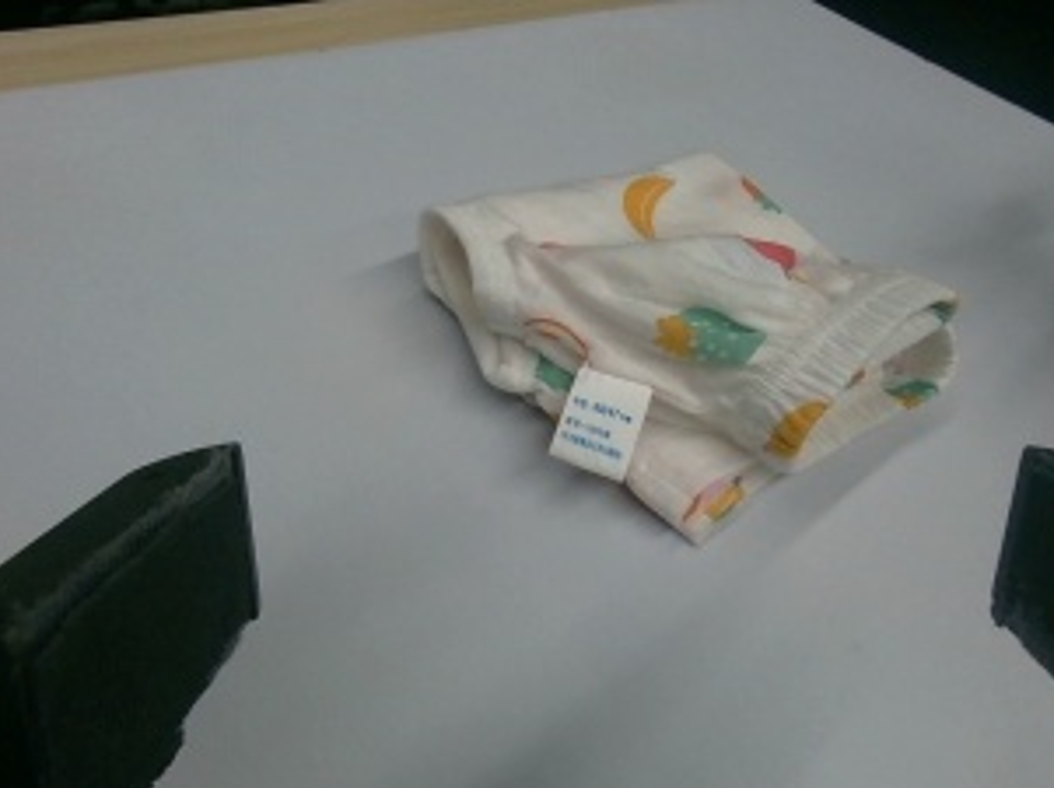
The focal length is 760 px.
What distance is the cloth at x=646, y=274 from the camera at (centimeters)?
21.3 centimeters
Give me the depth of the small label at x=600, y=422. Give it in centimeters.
20.7 centimeters
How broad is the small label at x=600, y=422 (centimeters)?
2.0 centimeters
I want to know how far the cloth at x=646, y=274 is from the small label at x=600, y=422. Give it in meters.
0.044 meters
